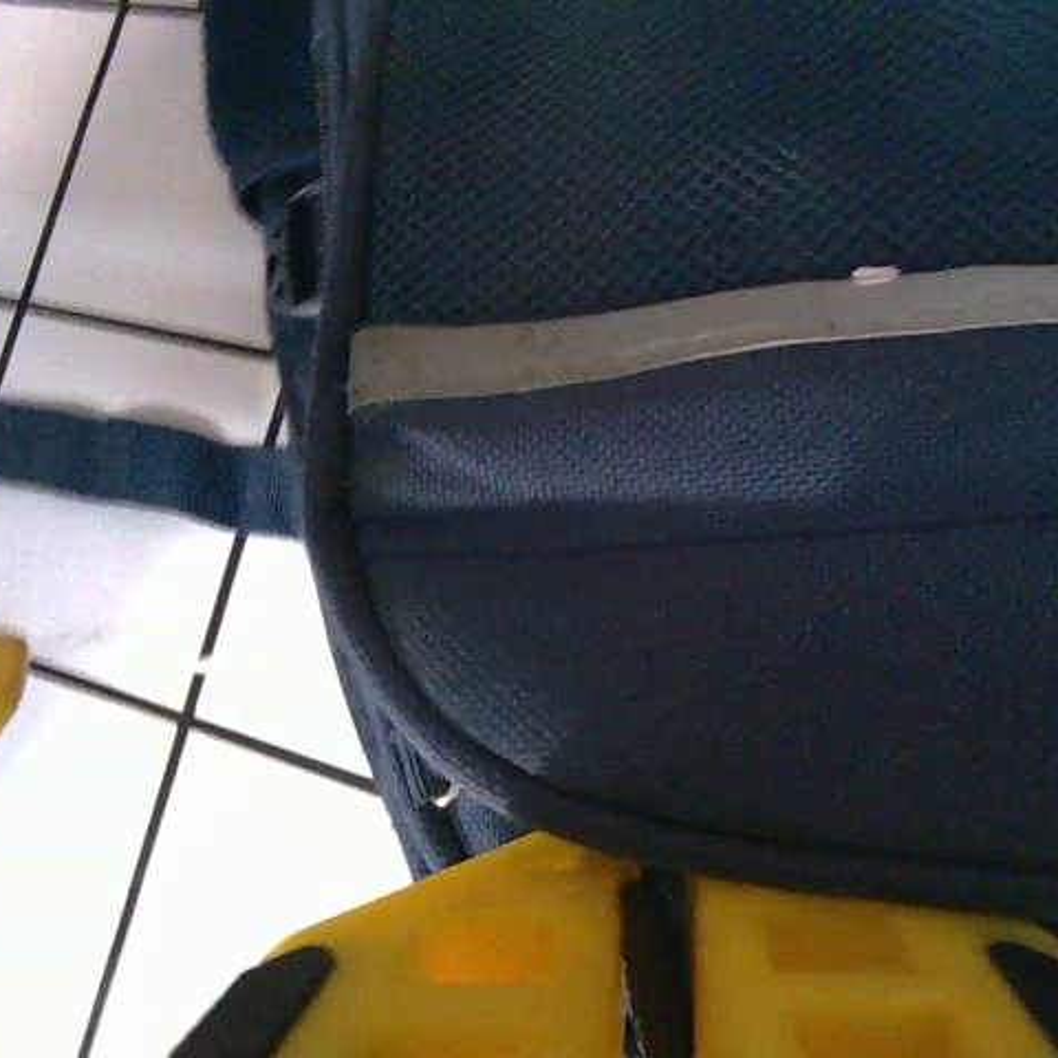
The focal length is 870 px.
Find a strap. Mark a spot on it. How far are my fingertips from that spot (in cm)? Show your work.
Where the fingertips would meet: pixel (655, 859), depth ≈ 9.3 cm
Strap: pixel (120, 461), depth ≈ 24.4 cm
Ahead = object depth − fingertip depth = 24.4 − 9.3 = 15.1 cm
Right of the fingertips ≈ -14.8 cm
Down from the fingertips ≈ -5.6 cm
Straight-line distance = √(ahead² + right² + down²) = √(15.1² + (-14.8)² + (-5.6)²) = 21.9 cm
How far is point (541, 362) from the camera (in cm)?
9.0
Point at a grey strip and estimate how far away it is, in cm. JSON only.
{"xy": [814, 331], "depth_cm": 8.4}
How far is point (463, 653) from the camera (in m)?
0.081
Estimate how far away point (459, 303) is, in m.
0.095
